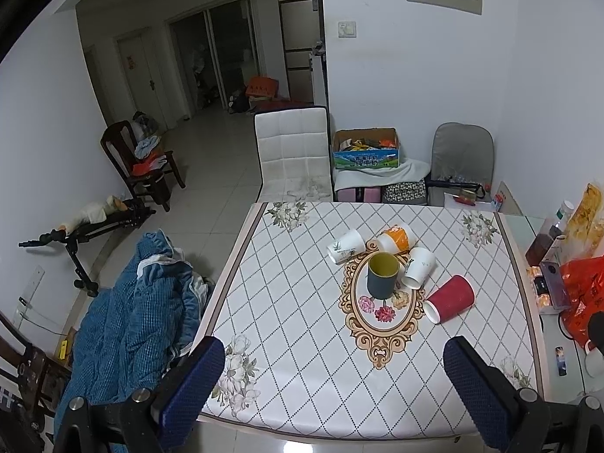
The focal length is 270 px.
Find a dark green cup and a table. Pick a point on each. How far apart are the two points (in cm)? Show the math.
Dark green cup: pixel (382, 276), depth ≈ 62.4 cm
Table: pixel (296, 382), depth ≈ 52.4 cm
Gap across the image ≈ 29.7 cm
Depth gap = 62.4 - 52.4 = 10.0 cm
Distance = √(gap across the image² + depth gap²) = √(29.7² + 10.0²) = 31.3 cm
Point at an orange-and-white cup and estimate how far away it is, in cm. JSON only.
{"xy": [395, 237], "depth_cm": 68.5}
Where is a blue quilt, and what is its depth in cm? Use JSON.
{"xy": [126, 313], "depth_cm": 94.0}
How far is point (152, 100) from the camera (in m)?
3.09
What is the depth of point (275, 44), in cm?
287.2
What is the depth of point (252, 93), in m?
3.31
